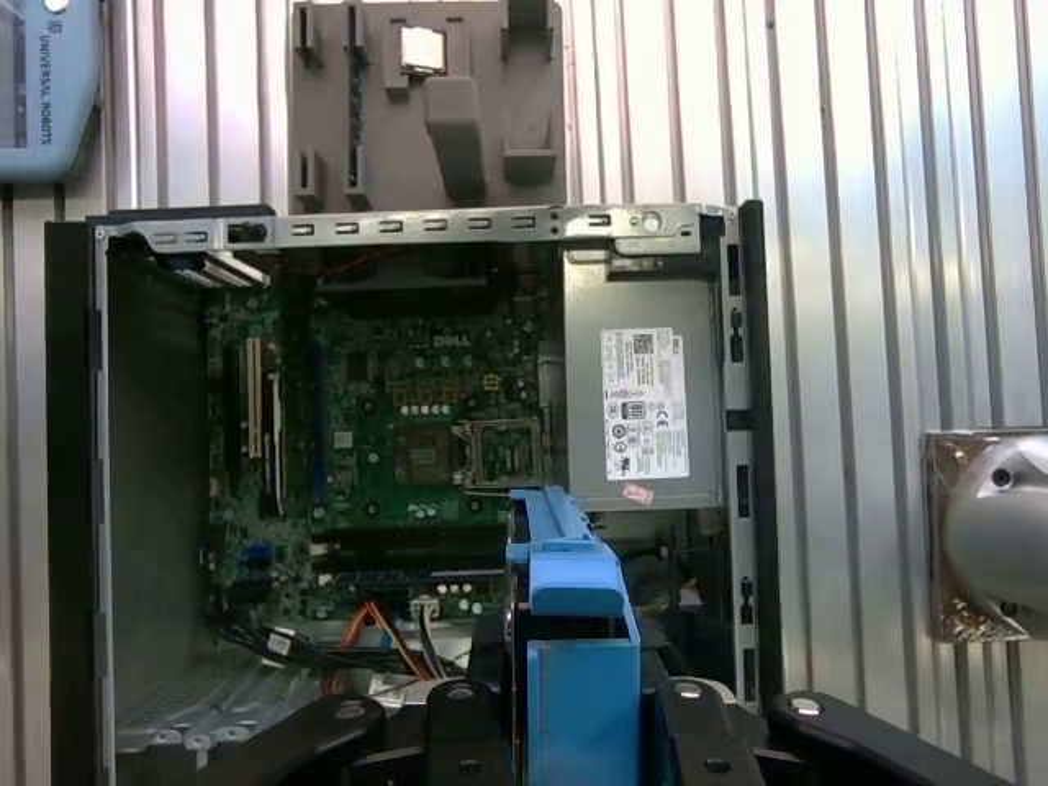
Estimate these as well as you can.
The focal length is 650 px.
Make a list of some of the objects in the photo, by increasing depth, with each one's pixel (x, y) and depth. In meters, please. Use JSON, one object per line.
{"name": "green motherboard", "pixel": [364, 446], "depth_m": 0.472}
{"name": "silver CPU chip", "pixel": [423, 49], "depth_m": 0.485}

